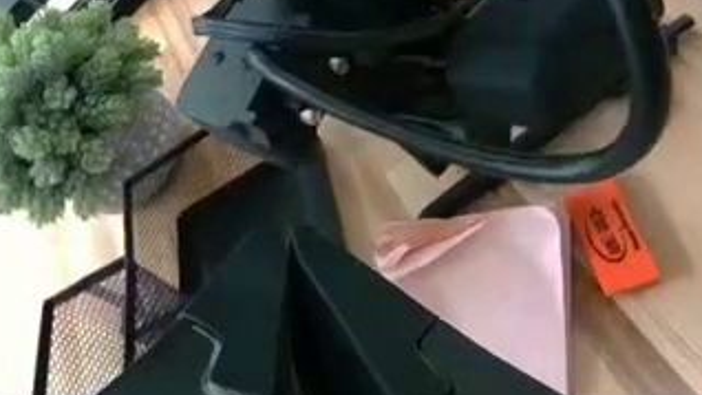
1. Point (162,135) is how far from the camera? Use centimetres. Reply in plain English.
Roughly 44.6 centimeters from the viewpoint.
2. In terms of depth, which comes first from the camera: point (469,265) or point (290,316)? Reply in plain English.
The closer one is point (290,316).
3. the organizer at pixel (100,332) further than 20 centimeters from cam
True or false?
true
